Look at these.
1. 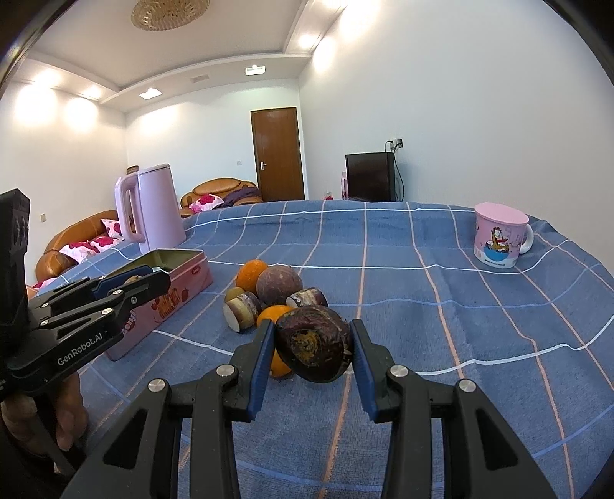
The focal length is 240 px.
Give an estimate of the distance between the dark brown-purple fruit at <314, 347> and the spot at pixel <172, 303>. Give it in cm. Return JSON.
{"result_cm": 23.3}

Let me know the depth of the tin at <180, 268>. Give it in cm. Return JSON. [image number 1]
{"result_cm": 27.0}

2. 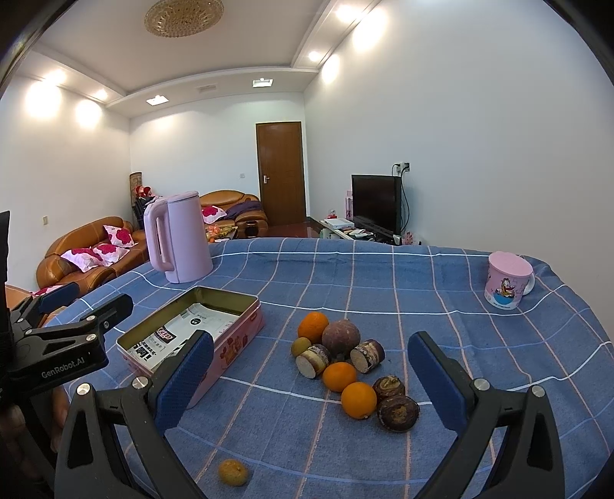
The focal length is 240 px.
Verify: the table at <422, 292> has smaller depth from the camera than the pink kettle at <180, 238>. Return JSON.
{"result": true}

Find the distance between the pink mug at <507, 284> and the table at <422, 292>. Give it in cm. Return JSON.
{"result_cm": 17.5}

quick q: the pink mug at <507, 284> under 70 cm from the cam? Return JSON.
{"result": true}

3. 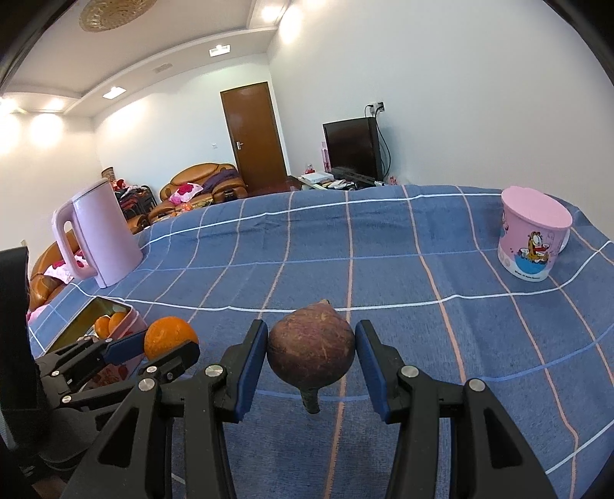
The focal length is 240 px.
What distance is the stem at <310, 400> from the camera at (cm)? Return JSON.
{"result_cm": 11.1}

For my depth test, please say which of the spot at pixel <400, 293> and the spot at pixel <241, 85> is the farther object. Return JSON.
{"result": "spot at pixel <241, 85>"}

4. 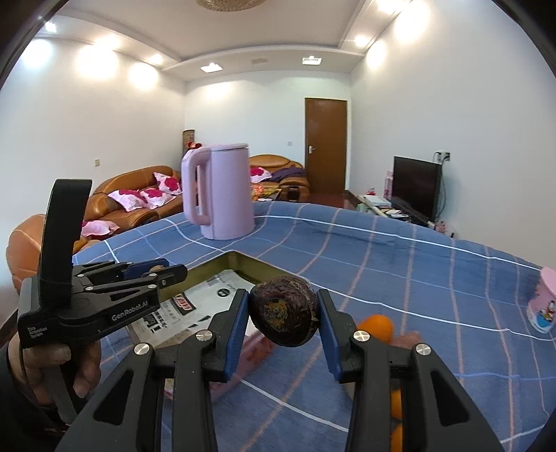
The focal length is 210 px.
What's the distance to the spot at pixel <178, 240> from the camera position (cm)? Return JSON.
{"result_cm": 46.4}

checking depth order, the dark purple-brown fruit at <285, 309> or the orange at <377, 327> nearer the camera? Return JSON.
{"result": "dark purple-brown fruit"}

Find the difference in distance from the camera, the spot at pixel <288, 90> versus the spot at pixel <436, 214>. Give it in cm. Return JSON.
{"result_cm": 219.6}

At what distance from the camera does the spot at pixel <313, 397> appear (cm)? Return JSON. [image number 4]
{"result_cm": 15.3}

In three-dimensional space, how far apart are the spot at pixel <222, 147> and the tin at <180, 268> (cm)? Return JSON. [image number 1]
{"result_cm": 431.9}

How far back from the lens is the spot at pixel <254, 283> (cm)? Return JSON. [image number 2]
{"result_cm": 50.1}

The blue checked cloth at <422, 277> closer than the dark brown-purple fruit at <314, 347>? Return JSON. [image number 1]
{"result": false}

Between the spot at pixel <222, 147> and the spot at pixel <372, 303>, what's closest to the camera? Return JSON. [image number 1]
{"result": "spot at pixel <372, 303>"}

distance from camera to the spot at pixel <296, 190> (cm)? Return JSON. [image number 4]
{"result_cm": 326.9}

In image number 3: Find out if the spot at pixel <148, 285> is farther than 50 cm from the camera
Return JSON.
{"result": false}

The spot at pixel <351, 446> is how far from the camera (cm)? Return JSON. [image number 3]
{"result_cm": 11.1}

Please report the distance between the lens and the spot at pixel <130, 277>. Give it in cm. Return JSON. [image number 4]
{"result_cm": 17.5}

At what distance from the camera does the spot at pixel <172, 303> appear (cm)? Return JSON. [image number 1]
{"result_cm": 25.6}

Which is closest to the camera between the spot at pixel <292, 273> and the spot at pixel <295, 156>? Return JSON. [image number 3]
{"result": "spot at pixel <292, 273>"}

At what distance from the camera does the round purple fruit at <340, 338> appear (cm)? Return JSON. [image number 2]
{"result_cm": 27.0}

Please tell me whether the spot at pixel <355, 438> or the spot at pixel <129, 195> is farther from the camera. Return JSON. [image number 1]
{"result": "spot at pixel <129, 195>"}

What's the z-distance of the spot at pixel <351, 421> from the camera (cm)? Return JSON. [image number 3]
{"result_cm": 12.6}

